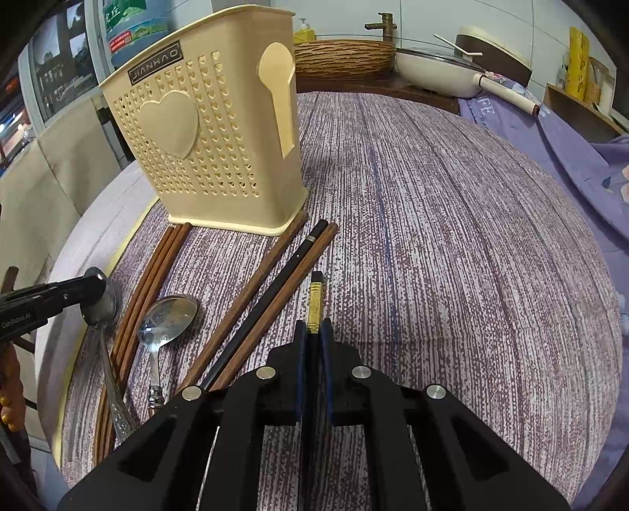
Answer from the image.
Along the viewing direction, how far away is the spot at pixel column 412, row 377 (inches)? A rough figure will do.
4 inches
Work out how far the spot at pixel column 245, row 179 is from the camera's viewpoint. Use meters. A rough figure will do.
0.14 meters
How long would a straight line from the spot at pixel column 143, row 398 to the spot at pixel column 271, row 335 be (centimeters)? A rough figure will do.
10 centimeters
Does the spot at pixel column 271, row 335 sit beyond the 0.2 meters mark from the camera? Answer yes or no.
no
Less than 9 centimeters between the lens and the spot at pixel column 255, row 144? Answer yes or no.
no
